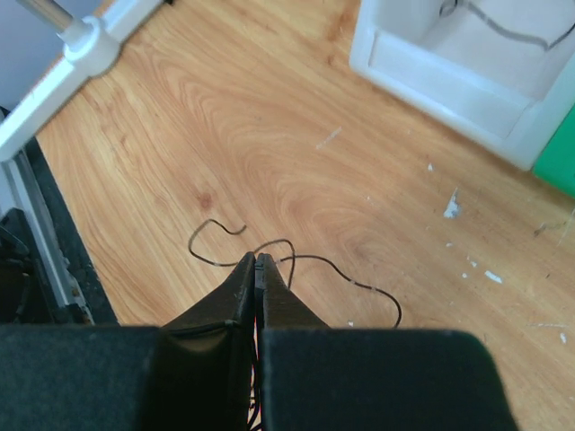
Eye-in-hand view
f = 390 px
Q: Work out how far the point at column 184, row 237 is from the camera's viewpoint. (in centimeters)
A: Somewhere near 29.5 centimeters.
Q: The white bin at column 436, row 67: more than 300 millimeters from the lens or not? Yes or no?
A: no
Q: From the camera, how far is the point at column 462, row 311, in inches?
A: Approximately 7.9 inches.
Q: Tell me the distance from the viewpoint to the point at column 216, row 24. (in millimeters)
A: I'd estimate 357 millimeters.
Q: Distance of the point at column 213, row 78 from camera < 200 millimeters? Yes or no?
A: no
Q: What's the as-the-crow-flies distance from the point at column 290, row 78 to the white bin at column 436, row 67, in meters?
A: Around 0.126 meters.
